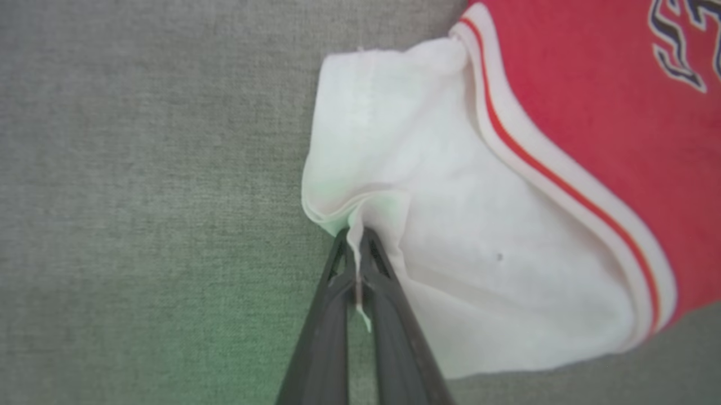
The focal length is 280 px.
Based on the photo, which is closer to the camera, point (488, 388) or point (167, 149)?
point (167, 149)

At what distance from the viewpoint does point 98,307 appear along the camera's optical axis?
93mm

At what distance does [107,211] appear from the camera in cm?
9.3

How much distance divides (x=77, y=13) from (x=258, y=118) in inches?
2.89

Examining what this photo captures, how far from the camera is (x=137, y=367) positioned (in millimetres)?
97

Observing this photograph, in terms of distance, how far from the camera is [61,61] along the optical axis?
0.090m

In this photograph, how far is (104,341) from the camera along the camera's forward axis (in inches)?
3.73

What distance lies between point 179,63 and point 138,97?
1.9 centimetres

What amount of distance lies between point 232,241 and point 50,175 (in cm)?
6.6

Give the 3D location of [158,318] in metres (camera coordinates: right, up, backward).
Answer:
(-0.072, -0.043, -0.097)

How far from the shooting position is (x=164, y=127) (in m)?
0.095

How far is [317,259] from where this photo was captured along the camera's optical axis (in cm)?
10.6

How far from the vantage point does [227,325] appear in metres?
0.101

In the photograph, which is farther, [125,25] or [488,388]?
[488,388]

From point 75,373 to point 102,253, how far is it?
4.8cm

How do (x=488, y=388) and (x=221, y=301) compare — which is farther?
(x=488, y=388)

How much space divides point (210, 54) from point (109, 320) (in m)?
0.102

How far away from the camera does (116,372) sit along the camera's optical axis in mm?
97

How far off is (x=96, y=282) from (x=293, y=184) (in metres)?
0.076

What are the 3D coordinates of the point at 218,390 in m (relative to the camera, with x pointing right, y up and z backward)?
(-0.054, -0.074, -0.103)

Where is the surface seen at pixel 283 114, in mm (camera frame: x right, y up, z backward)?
(-28, 30, -102)
